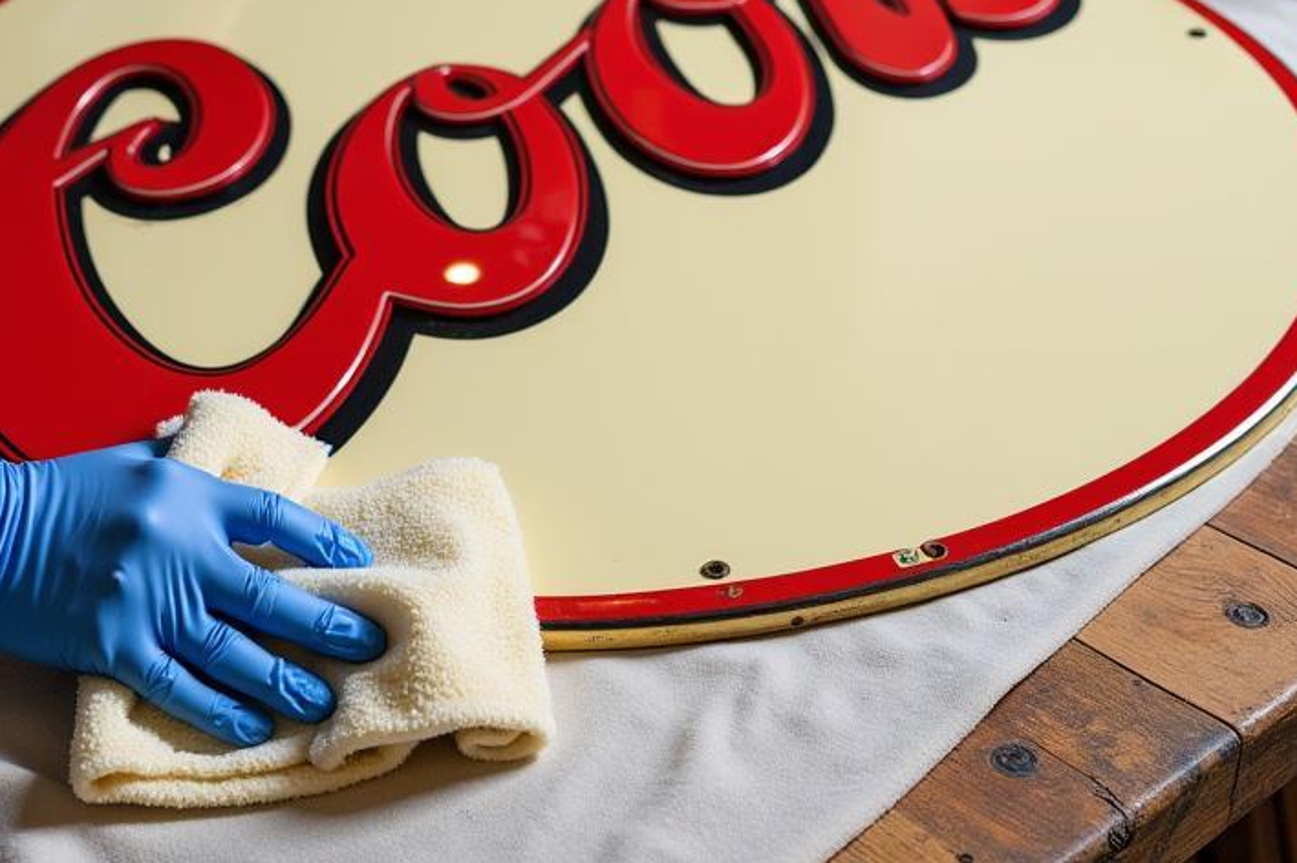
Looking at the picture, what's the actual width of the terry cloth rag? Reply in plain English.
In reality, the terry cloth rag is 0.17 m wide.
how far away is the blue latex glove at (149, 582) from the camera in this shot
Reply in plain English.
The camera depth at the blue latex glove at (149, 582) is 1.31 m.
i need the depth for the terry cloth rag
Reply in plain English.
From where the picture was taken, the terry cloth rag is about 1.31 m away.
